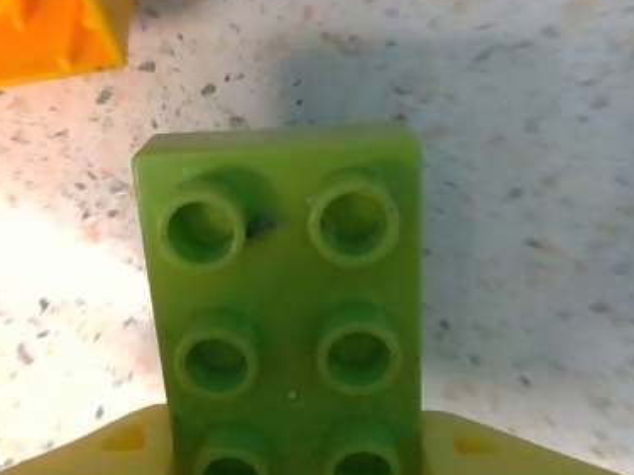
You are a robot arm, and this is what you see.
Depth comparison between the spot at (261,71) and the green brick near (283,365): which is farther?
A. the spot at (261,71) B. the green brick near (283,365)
A.
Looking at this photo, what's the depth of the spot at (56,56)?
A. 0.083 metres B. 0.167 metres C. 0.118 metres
A.
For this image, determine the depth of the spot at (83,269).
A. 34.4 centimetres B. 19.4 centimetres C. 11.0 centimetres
C.
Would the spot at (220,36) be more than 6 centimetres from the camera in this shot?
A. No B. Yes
B.
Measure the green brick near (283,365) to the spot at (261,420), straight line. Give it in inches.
0.3 inches.
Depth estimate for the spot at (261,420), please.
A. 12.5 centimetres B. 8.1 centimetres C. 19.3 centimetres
B.
